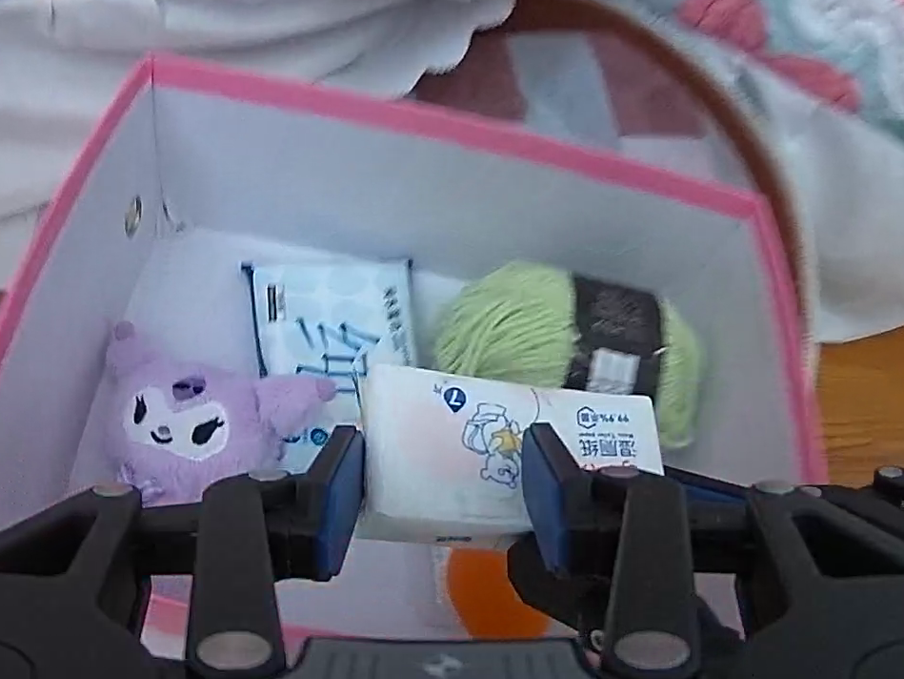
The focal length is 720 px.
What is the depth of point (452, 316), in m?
0.30
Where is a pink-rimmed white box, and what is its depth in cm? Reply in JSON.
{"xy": [211, 170], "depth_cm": 31.8}
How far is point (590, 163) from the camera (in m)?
0.30
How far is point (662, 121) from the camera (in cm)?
36.3
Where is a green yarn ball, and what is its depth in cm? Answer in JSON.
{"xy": [508, 324], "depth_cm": 28.1}
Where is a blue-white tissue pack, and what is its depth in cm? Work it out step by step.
Pixel: (338, 320)
Edge pixels: (259, 369), (415, 358)
Span in the image = √((415 - 259)² + (369 - 358)²) = 156 px
Physical span ≈ 6.8 cm
Depth = focal length × physical span / span in the image = 720 × 6.8 / 156 = 31.4 cm
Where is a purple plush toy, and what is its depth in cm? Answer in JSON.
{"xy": [185, 428], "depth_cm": 25.4}
